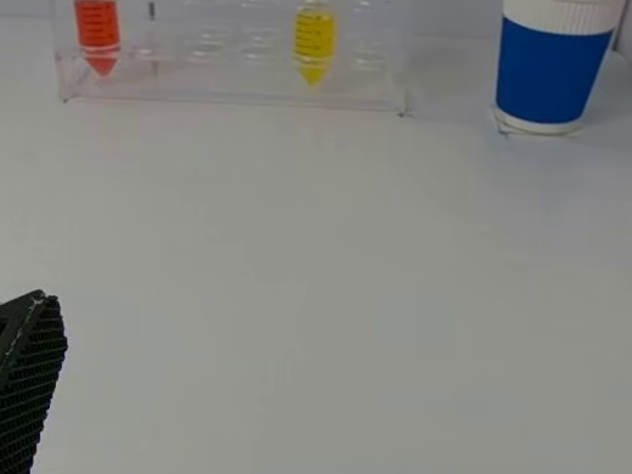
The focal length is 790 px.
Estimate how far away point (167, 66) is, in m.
0.541
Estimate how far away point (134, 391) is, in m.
0.312
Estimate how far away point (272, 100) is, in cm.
54.5
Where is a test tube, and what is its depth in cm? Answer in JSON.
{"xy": [314, 41], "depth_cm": 52.0}
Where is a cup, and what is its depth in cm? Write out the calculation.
Position in the image: (563, 1)
Endpoints: (500, 44), (606, 52)
Span in pixels = √((606 - 500)² + (52 - 44)²) = 106 px
Real span ≈ 6.4 cm
Depth = focal length × real span / span in pixels = 790 × 6.4 / 106 = 47.7 cm
